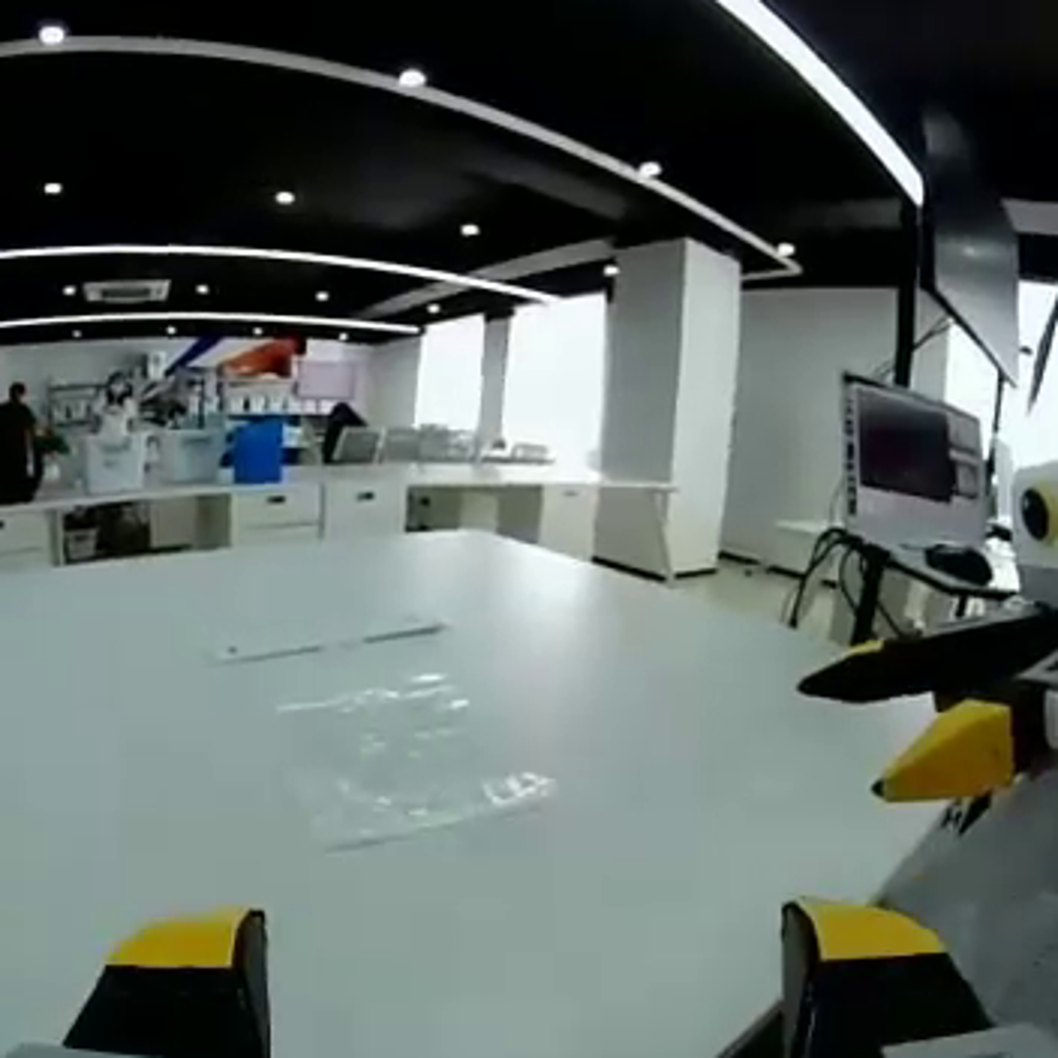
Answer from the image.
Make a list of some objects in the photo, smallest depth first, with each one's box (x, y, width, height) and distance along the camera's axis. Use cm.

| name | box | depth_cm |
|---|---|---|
| clear plastic bag | [280, 673, 276, 175] | 45.9 |
| computer monitor | [920, 111, 102, 274] | 64.3 |
| computer monitor | [842, 376, 147, 171] | 86.2 |
| white cabinet | [204, 484, 118, 63] | 240.1 |
| white cabinet | [322, 481, 84, 57] | 268.4 |
| white cabinet | [538, 487, 60, 72] | 356.3 |
| computer monitor | [331, 427, 54, 39] | 454.3 |
| computer monitor | [382, 427, 39, 36] | 480.4 |

